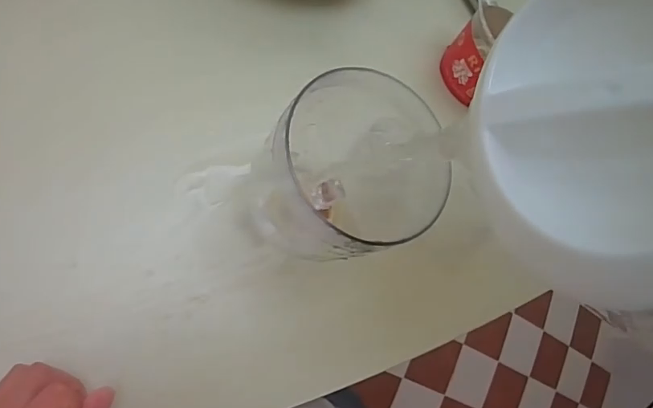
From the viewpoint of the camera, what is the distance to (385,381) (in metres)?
1.136

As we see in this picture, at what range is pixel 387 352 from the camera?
0.345 metres

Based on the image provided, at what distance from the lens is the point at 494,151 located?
0.175 meters

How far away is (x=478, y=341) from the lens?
127.1cm

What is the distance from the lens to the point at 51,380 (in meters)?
0.219

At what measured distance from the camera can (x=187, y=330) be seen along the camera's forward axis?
0.982 ft

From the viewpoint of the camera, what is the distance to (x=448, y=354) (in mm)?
1220

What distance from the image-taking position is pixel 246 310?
1.029 feet

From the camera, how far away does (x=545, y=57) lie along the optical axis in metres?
0.172
